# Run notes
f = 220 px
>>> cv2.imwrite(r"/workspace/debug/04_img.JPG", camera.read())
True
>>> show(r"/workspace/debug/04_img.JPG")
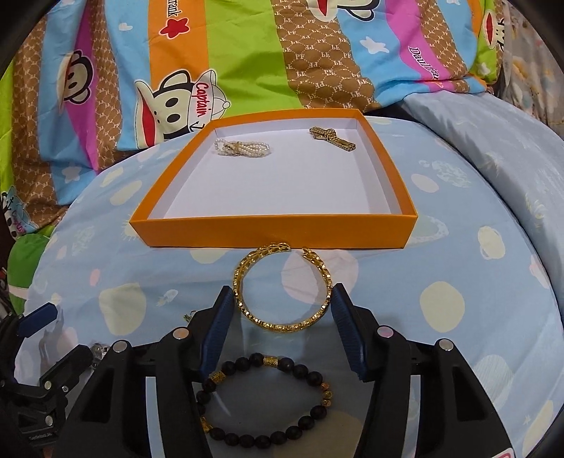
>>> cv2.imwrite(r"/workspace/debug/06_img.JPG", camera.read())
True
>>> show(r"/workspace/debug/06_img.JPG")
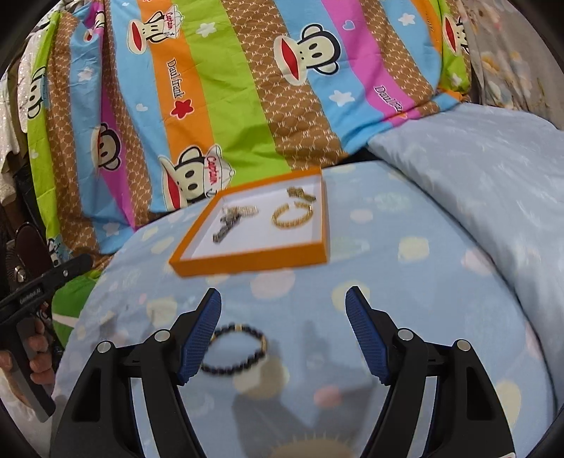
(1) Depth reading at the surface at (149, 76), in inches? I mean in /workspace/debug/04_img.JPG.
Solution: Seen from the camera, the surface at (149, 76) lies at a depth of 11.4 inches.
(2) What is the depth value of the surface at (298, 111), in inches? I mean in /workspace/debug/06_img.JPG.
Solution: Along the camera's viewing axis, the surface at (298, 111) is 18.5 inches out.
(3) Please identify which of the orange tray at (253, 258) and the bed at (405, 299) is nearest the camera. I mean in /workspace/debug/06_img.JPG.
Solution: Between the orange tray at (253, 258) and the bed at (405, 299), the one more in the foreground is the bed.
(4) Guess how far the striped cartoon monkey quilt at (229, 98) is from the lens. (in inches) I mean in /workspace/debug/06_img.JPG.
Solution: The camera is separated from the striped cartoon monkey quilt at (229, 98) by 19.3 inches.
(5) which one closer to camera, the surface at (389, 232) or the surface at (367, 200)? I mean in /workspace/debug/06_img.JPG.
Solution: The nearer to the camera, of the surface at (389, 232) and the surface at (367, 200), is the surface at (389, 232).
